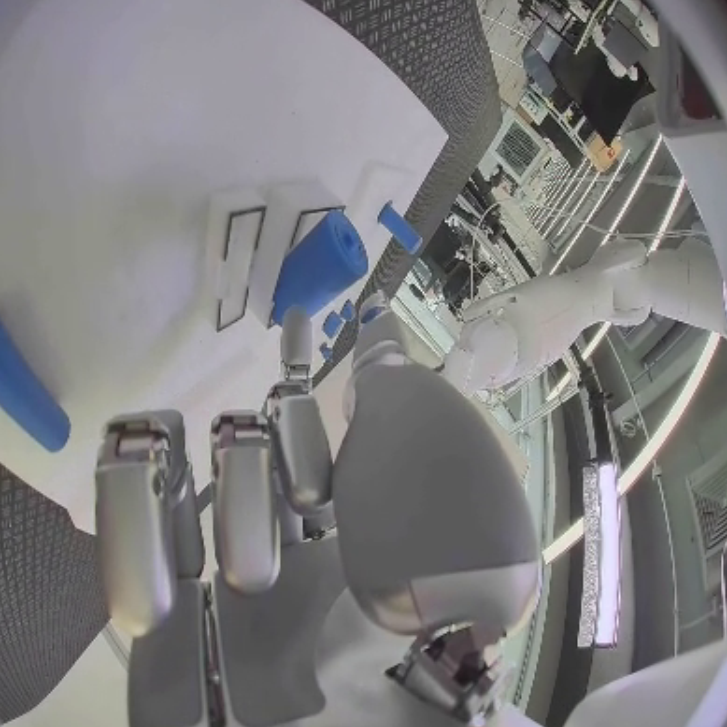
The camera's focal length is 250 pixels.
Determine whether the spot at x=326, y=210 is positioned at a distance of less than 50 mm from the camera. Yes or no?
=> No
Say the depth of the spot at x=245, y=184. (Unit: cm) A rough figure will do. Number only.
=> 9
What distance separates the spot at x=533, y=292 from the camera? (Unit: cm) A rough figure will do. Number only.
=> 33
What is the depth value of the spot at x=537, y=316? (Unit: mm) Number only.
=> 321
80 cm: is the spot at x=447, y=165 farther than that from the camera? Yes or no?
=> No
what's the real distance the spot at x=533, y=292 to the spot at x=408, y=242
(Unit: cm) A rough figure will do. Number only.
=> 25
